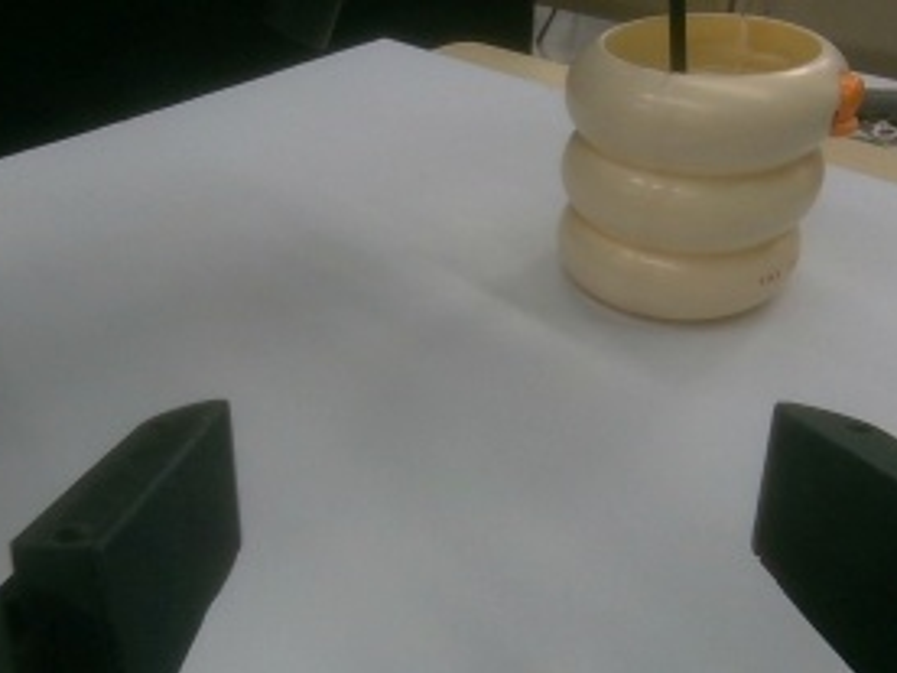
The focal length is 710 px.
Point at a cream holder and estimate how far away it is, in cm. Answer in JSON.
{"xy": [693, 167], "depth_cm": 24.6}
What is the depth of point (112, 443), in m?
0.260
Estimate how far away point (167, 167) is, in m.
0.439
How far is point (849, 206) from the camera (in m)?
0.362
